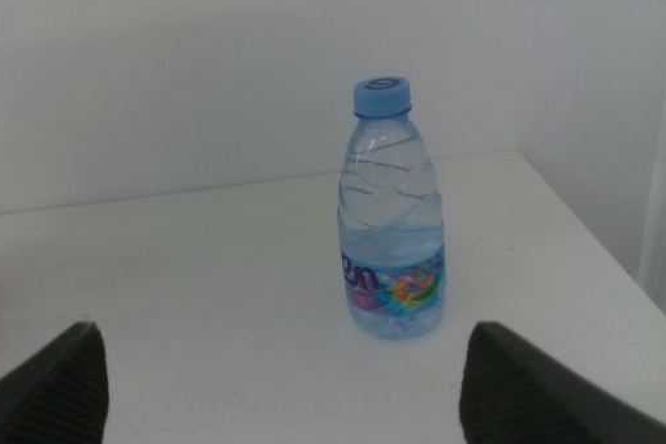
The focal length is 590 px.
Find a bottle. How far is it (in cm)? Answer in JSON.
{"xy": [390, 223], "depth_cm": 33.4}
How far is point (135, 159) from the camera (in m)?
0.64
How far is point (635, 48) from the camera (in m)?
0.55
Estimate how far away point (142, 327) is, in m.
0.43
